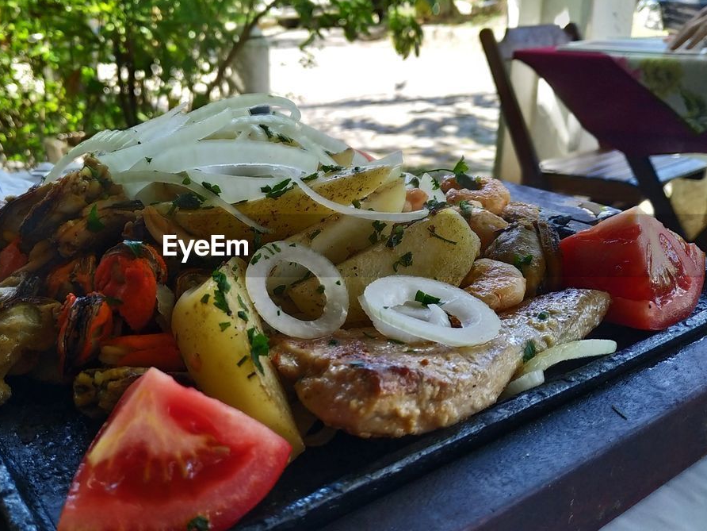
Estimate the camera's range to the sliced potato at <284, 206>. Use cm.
38.8 cm
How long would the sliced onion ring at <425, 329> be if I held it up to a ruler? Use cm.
5.2 cm
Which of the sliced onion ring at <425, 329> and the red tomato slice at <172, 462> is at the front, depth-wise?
the red tomato slice
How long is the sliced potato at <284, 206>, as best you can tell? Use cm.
9.0 cm
